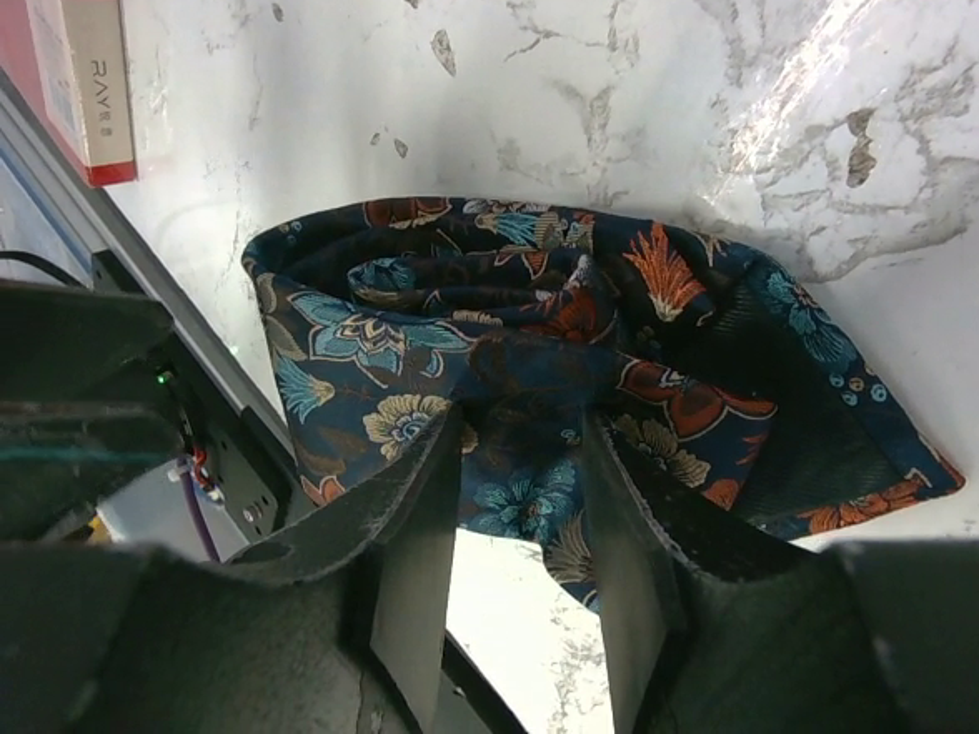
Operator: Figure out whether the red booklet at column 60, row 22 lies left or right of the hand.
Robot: It's left for the red booklet at column 60, row 22.
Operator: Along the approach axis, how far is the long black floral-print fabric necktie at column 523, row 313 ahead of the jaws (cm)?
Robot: Approximately 1.1 centimetres.
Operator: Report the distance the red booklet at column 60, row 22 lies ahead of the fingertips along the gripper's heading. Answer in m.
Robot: Still 0.187 metres.
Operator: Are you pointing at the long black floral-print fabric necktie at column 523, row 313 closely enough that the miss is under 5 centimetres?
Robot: Yes
